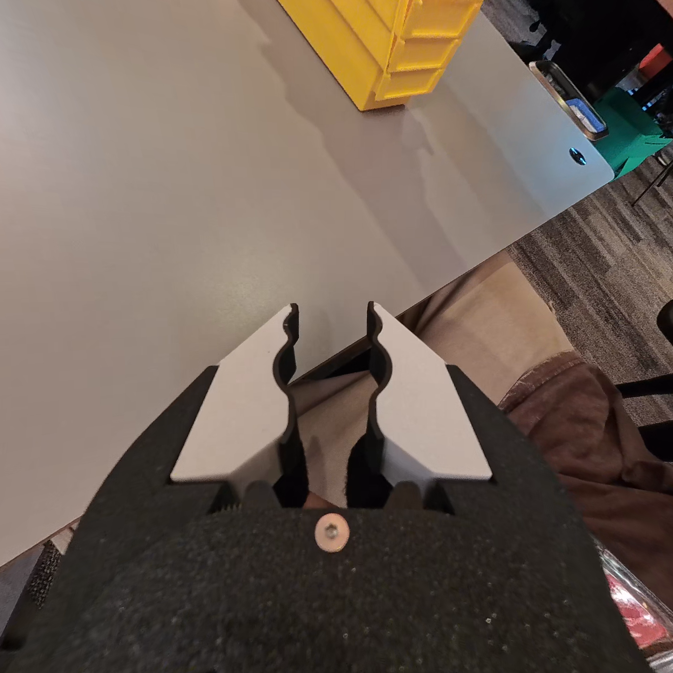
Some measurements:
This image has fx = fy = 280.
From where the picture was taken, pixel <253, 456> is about 7 cm away.
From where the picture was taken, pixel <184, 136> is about 24 cm away.
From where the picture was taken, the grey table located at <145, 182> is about 22 cm away.
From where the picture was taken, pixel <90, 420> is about 16 cm away.
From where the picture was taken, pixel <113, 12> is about 26 cm away.
